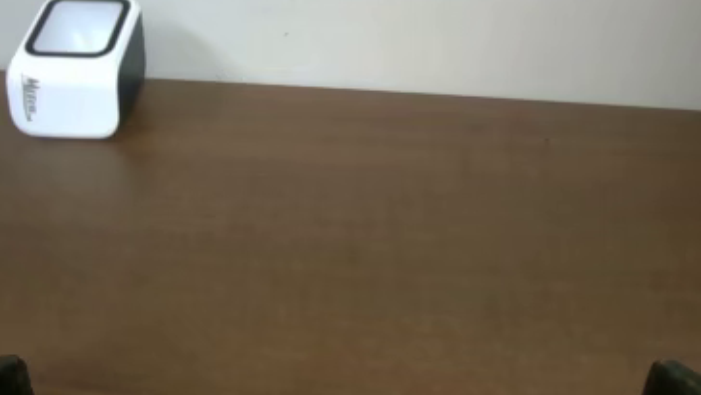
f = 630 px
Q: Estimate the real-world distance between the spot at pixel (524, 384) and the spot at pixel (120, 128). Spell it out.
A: Thirty-nine centimetres.
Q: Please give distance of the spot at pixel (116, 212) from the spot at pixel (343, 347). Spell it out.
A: Twenty centimetres.
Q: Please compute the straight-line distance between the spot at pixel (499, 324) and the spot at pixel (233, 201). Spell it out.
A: Twenty centimetres.
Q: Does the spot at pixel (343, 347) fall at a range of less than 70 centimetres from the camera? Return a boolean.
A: True
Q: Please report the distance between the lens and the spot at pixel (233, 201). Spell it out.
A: Forty-five centimetres.
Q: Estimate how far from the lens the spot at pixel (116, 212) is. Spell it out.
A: Forty-three centimetres.
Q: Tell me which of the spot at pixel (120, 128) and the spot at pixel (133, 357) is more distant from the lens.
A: The spot at pixel (120, 128).
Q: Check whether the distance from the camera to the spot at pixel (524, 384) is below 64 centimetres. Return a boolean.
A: True
